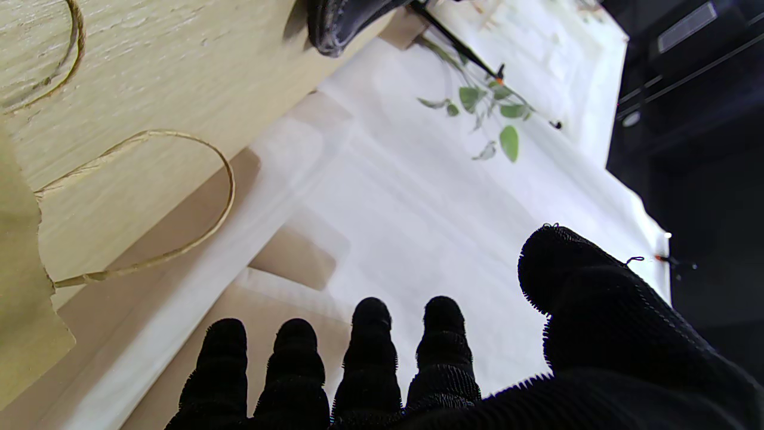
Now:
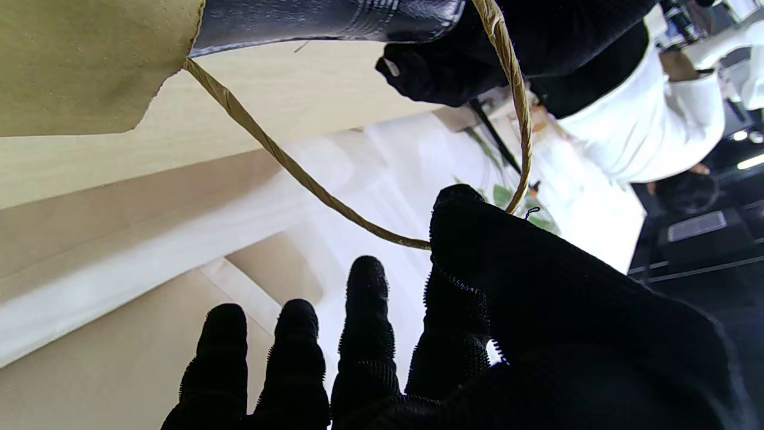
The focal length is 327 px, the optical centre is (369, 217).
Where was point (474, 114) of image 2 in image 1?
[420, 18]
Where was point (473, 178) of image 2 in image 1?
[437, 91]
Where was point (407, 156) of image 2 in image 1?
[367, 99]
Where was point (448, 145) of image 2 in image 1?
[402, 66]
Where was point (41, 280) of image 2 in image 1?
[127, 339]
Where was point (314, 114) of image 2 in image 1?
[267, 109]
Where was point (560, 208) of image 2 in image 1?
[531, 82]
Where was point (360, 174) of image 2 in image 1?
[329, 139]
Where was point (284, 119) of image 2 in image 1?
[242, 128]
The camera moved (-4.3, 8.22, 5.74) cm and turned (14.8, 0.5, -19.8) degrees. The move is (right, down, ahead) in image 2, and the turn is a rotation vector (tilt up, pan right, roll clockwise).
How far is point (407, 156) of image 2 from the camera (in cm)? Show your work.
Same point in image 1: (367, 99)
Lens distortion: small
Without the rotation = (367, 99) rotated by (-14.8, -0.5, 19.8) degrees = (388, 192)
Parallax in y = 192 − 156 = 36 px
Pixels from centre = 192 − 217 = -25 px
Depth = (focal length × move down − pixels from centre × move ahead) ÷ parallax = (327 × 8.22 − (-25) × 5.74) ÷ 36 = (2687.94 − (-143.5)) ÷ 36 = 2831.44 ÷ 36 = 78.7 cm
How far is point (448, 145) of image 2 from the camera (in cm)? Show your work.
Same point in image 1: (402, 66)
Lens distortion: small
Without the rotation = (402, 66) rotated by (-14.8, -0.5, 19.8) degrees = (429, 176)
Parallax in y = 176 − 145 = 31 px
Pixels from centre = 176 − 217 = -41 px
Depth = (focal length × move down − pixels from centre × move ahead) ÷ parallax = (327 × 8.22 − (-41) × 5.74) ÷ 31 = (2687.94 − (-235.34)) ÷ 31 = 2923.28 ÷ 31 = 94.3 cm
